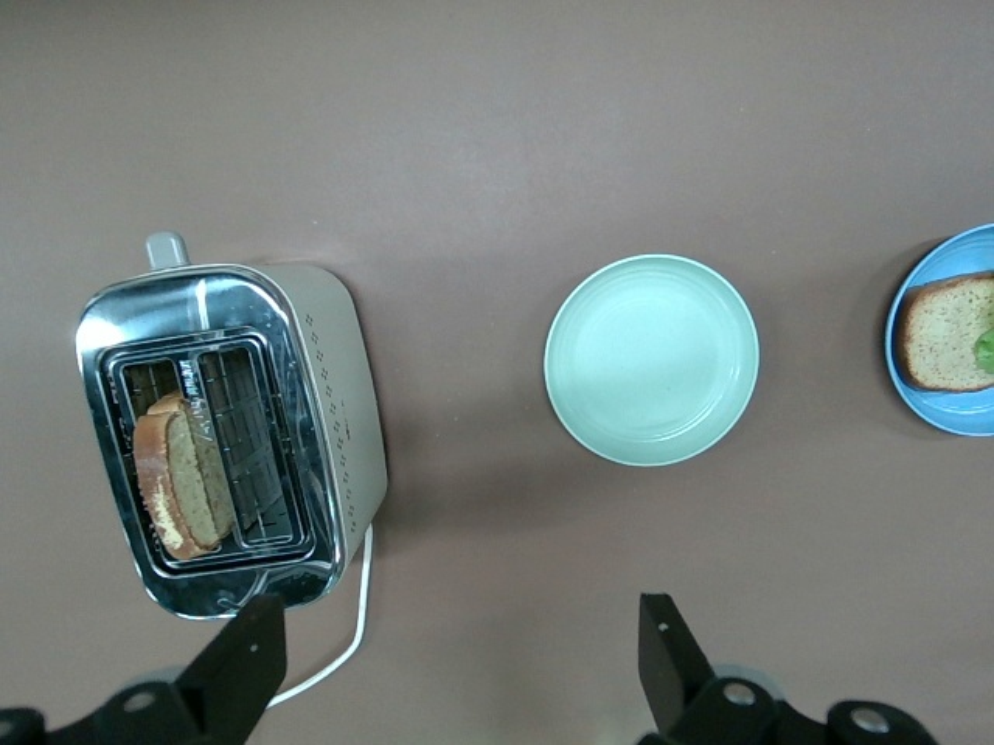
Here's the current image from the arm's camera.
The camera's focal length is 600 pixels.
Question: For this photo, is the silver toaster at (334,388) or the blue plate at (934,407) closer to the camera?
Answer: the silver toaster

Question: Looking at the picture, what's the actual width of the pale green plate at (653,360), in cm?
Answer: 20.0 cm

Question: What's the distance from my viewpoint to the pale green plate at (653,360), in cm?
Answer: 57.3 cm

